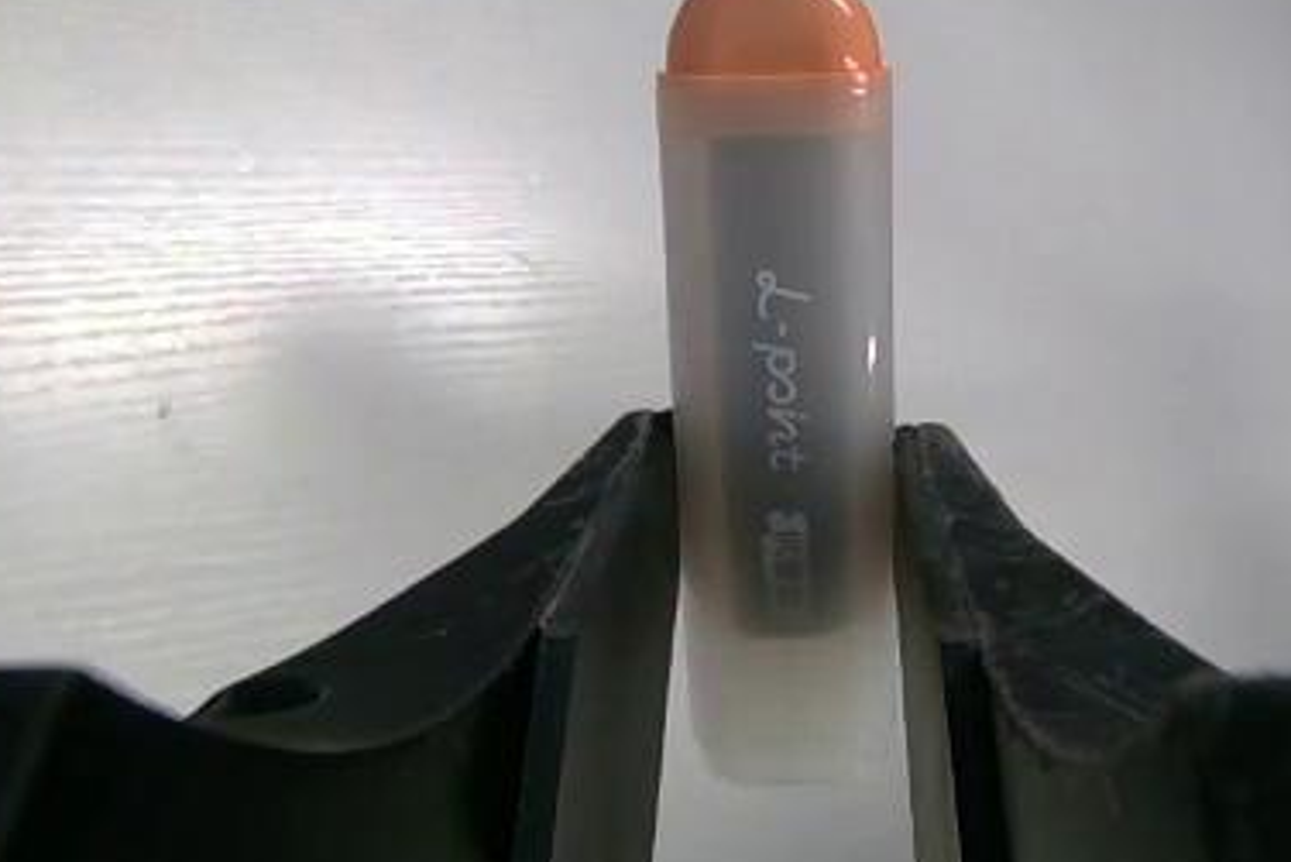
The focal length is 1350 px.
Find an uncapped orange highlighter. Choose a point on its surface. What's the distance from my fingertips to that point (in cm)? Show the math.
Where the fingertips would meet: at (787, 447), depth ≈ 14.9 cm
Uncapped orange highlighter: at (777, 248), depth ≈ 13.4 cm
Ahead = object depth - fingertip depth = 13.4 - 14.9 = -1.5 cm
Right of the fingertips ≈ 0.0 cm
Down from the fingertips ≈ -2.1 cm
Total distance = sqrt(ahead^2 + right^2 + down^2) = sqrt((-1.5)^2 + 0.0^2 + (-2.1)^2) = 2.6 cm
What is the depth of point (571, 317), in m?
0.382
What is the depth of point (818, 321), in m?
0.137
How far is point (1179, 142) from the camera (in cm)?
62.9
